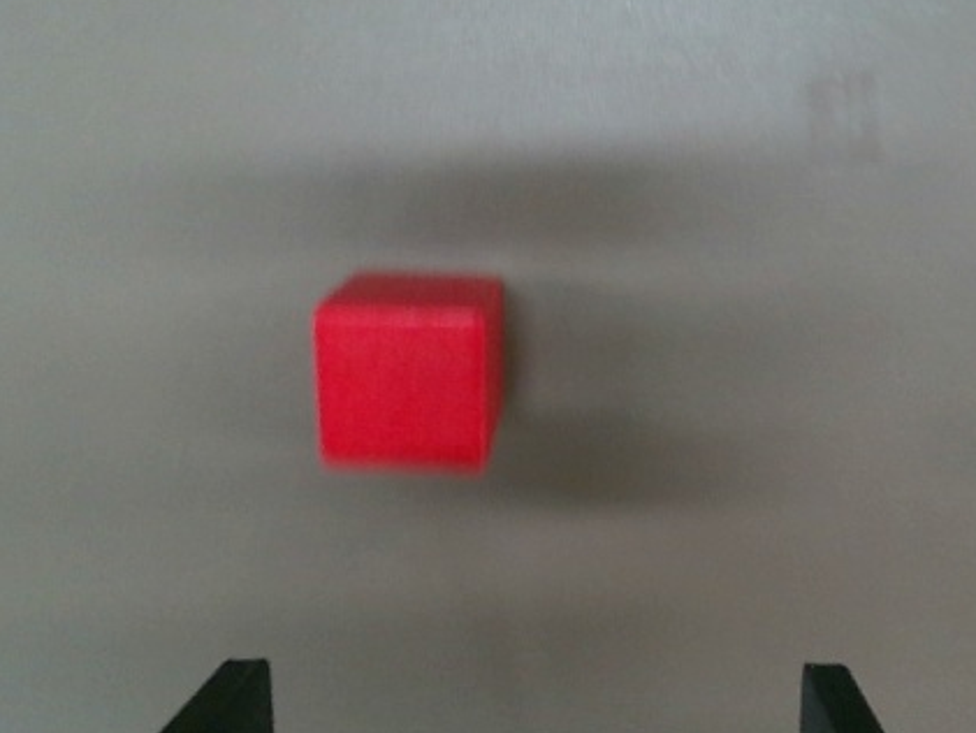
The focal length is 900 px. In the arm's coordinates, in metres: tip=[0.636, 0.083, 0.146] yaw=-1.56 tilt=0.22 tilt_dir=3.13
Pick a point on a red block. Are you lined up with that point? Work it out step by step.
Red block: at (406, 339)
Where the gripper would land: (566, 390)
Error right in the picture ≈ -0.042 m
Error up in the picture ≈ 0.035 m
Picture right, in the arm's axes = (cos(yaw), sin(yaw)) = (cos(-1.56), sin(-1.56)) = (0.011, -1.000)
Picture up, in the arm's axes = (-sin(yaw), cos(yaw)) = (1.000, 0.011)
Move = error right × picture right + error up × picture up = -0.042 × (0.011, -1.000) + 0.035 × (1.000, 0.011) = (0.035, 0.042) m
Target = tip + move = (0.636, 0.083) + (0.035, 0.042) = (0.671, 0.125) m
Length of the move = √(0.035² + 0.042²) = 0.055 m
Lined up (within 0.02 m)? 0.055 ≥ 0.02, so no
